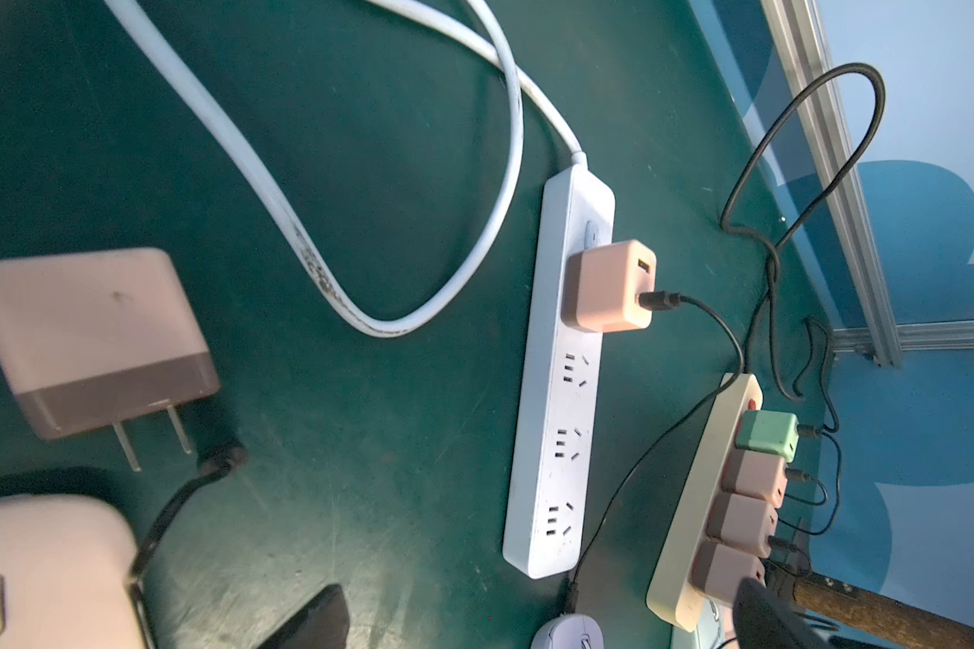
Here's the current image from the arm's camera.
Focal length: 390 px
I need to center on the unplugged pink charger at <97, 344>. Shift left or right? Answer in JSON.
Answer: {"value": "left"}
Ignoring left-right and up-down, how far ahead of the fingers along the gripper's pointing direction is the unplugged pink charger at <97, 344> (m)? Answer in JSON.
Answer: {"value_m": 0.038}
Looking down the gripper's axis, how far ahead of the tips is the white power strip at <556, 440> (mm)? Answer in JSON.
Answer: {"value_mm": 123}
